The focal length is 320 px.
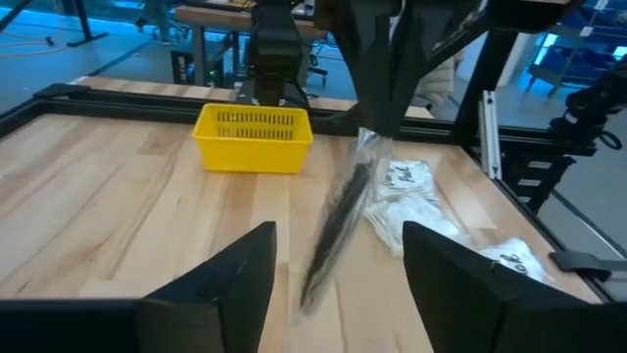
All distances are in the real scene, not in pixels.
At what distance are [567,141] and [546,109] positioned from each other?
3.47 metres

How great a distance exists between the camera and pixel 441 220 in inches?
14.05

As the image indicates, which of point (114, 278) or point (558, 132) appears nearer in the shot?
point (114, 278)

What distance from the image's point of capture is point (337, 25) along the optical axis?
14.8cm

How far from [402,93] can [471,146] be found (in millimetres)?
513

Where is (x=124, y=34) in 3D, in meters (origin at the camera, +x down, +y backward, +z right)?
(-1.834, -3.984, -2.417)

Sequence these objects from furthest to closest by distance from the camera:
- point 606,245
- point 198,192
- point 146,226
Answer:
point 606,245
point 198,192
point 146,226

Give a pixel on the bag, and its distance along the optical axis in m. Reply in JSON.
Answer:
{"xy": [334, 227], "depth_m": 0.122}

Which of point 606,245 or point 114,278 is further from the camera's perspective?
point 606,245

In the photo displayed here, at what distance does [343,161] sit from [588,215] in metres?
2.19

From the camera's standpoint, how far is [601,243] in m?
1.73

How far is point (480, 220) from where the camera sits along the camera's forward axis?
0.41m

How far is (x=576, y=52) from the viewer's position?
347.8cm

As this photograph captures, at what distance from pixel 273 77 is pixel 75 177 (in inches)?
12.10

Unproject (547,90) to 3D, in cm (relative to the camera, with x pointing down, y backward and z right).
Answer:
(-105.8, -374.2, 276.1)

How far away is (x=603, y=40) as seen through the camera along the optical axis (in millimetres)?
3388

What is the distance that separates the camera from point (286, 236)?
1.131ft

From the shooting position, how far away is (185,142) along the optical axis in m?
0.49
